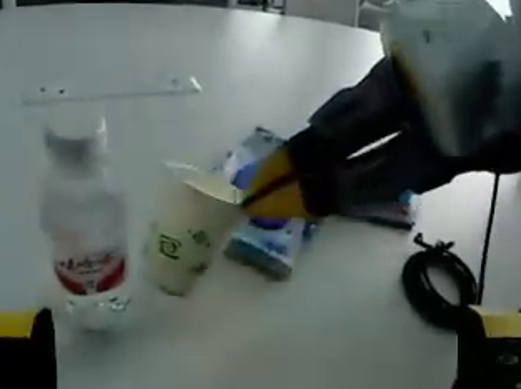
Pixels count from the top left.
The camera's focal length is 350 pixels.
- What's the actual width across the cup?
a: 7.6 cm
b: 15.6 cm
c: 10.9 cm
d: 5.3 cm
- d
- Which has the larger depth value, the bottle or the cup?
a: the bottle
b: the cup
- b
